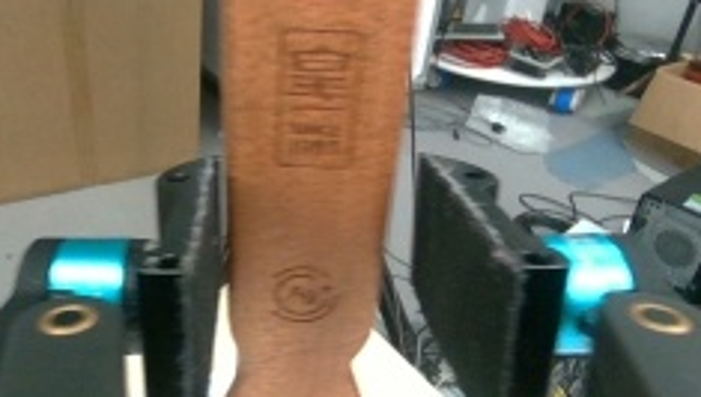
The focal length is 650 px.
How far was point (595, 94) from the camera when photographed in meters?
3.06

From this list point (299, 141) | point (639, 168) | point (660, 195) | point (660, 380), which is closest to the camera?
point (660, 380)

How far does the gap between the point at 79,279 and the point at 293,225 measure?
3.1cm

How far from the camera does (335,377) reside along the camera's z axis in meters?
0.10

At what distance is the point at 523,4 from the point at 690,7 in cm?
61.5

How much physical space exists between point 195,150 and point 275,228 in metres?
1.98

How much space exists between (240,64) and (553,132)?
2.66 metres

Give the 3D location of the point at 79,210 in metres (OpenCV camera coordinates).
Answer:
(-0.752, 0.034, 1.710)

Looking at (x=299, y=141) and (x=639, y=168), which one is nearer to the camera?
(x=299, y=141)

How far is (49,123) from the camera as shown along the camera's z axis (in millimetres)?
1664

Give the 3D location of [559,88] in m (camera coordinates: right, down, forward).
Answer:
(0.834, -0.452, 2.791)

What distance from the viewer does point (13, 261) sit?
1494mm

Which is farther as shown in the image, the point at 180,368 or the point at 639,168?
the point at 639,168

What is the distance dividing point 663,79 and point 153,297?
2640 mm

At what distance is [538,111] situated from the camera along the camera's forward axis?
9.069ft

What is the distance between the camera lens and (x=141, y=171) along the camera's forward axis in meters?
1.92

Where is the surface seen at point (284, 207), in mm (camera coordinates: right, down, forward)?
(-10, 1, 92)

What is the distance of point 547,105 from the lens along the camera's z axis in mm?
2825

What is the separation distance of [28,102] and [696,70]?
2.31 m

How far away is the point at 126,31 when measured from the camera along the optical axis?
1665 millimetres

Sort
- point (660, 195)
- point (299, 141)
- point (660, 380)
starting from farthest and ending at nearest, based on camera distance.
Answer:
point (660, 195) → point (299, 141) → point (660, 380)

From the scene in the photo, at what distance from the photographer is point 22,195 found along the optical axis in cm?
171.6
